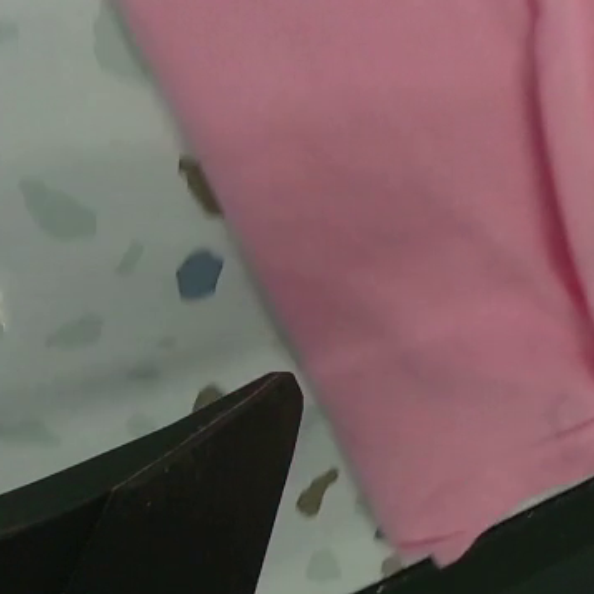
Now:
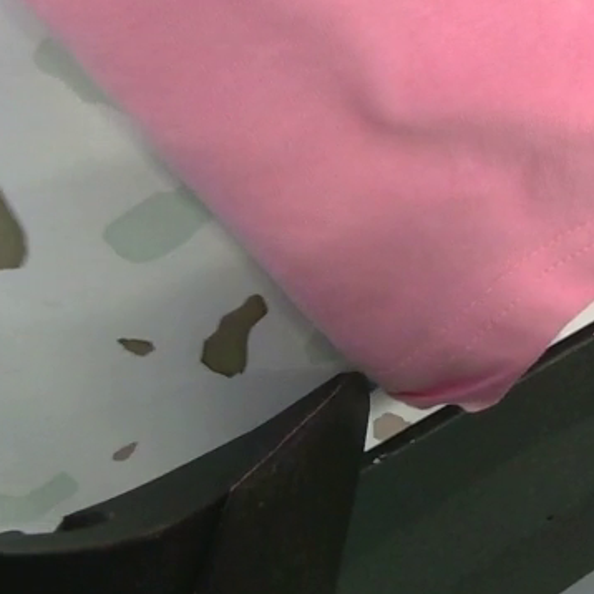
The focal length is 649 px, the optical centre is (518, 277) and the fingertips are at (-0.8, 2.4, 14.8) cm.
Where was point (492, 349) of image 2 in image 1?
[461, 515]
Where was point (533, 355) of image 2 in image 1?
[485, 522]
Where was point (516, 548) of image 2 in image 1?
out of view
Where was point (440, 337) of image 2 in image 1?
[432, 505]
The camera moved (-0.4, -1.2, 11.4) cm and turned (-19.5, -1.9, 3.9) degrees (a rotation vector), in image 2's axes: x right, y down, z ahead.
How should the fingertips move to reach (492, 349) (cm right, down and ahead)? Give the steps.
Same point in image 1: (461, 515)
Lens distortion: small
Corrected for the turn = (461, 515) rotated by (19.5, 1.9, -3.9) degrees = (494, 286)
Shift in y = 286 - 349 = -63 px
Pixels from centre = 286 - 277 = 9 px
Depth = (focal length * move down - pixels from centre * move ahead) / shift = (649 * (-1.2) - 9 * 11.4) / (-63) = (-778.8 - 102.6) / (-63) = -881.4 / (-63) = 14.0 cm
Right of the camera = (x - centre x) * depth / focal length = (492 - 518) * 14.0 / 649 = -0.6 cm
Down from the camera = (y - centre y) * depth / focal length = (349 - 277) * 14.0 / 649 = 1.6 cm
Offset = (right, down, depth) - fingertips = (-0.6, 1.6, 14.0) - (-0.8, 2.4, 14.8) = (0.2, -0.8, -0.8) cm
Is that point where the fingertips would close? maybe
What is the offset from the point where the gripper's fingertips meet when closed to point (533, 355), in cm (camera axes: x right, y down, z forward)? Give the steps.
Same point in image 1: (485, 522)
Lens distortion: small
Corrected for the turn = (485, 522) rotated by (19.5, 1.9, -3.9) degrees = (517, 291)
Shift in y = 291 - 355 = -64 px
Pixels from centre = 291 - 277 = 14 px
Depth = (focal length * move down - pixels from centre * move ahead) / shift = (649 * (-1.2) - 14 * 11.4) / (-64) = (-778.8 - 159.6) / (-64) = -938.4 / (-64) = 14.7 cm
Right of the camera = (x - centre x) * depth / focal length = (533 - 518) * 14.7 / 649 = 0.3 cm
Down from the camera = (y - centre y) * depth / focal length = (355 - 277) * 14.7 / 649 = 1.8 cm
Offset = (right, down, depth) - fingertips = (0.3, 1.8, 14.7) - (-0.8, 2.4, 14.8) = (1.1, -0.6, -0.1) cm
Is that point where the fingertips would close? yes
